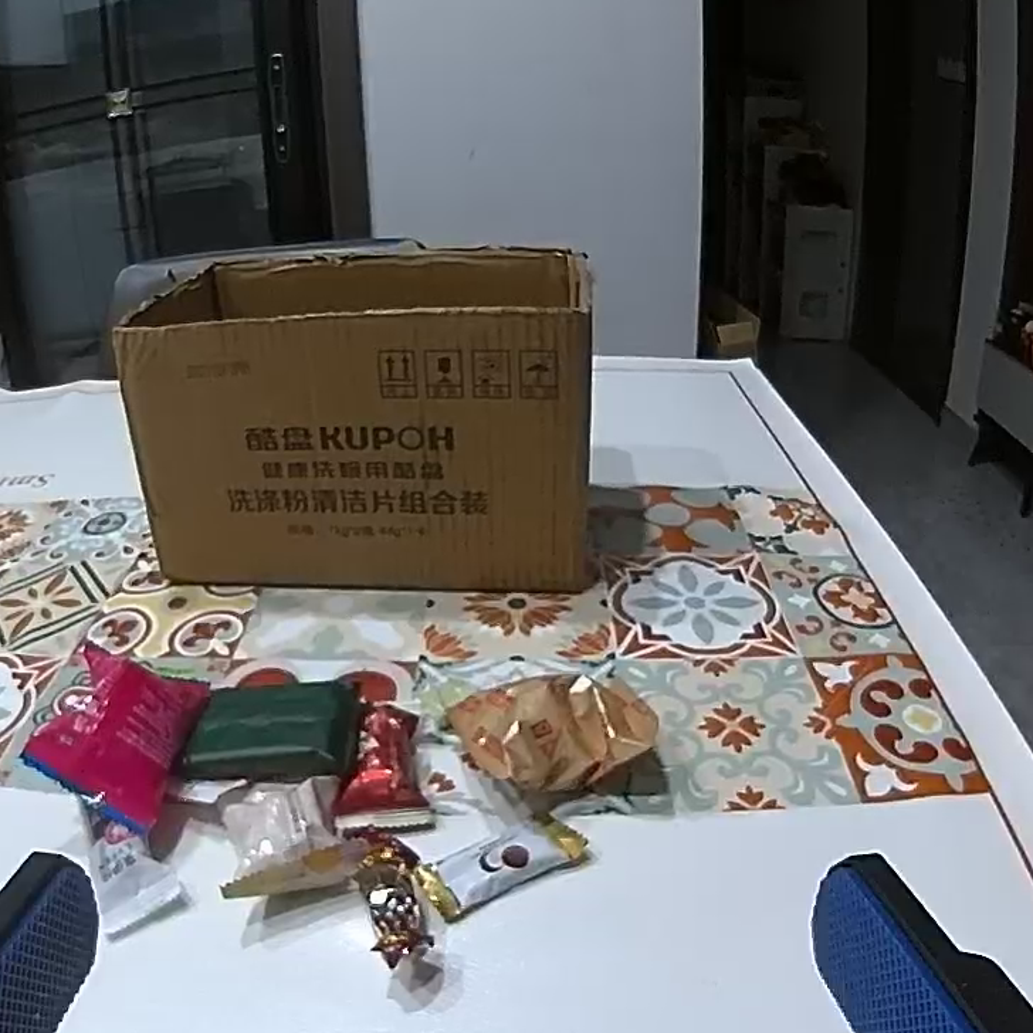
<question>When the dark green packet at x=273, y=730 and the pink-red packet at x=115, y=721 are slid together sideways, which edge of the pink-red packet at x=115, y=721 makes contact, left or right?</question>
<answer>right</answer>
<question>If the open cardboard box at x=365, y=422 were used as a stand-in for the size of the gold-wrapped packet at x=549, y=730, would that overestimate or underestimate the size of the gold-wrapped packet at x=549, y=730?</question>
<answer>overestimate</answer>
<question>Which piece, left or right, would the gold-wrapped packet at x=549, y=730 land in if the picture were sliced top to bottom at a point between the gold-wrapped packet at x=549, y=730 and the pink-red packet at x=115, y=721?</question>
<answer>right</answer>
